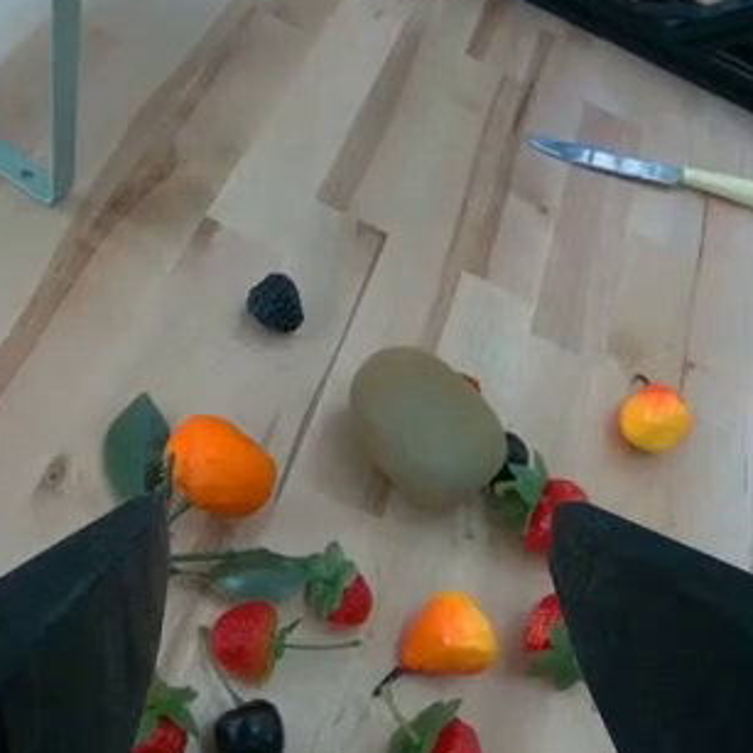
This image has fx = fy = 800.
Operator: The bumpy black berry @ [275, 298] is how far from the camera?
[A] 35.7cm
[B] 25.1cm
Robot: A
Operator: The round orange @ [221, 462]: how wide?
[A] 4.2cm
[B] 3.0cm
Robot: A
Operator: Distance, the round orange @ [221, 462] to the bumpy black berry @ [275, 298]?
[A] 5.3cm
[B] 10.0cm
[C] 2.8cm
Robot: B
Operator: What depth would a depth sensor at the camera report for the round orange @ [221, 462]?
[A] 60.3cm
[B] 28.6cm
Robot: B
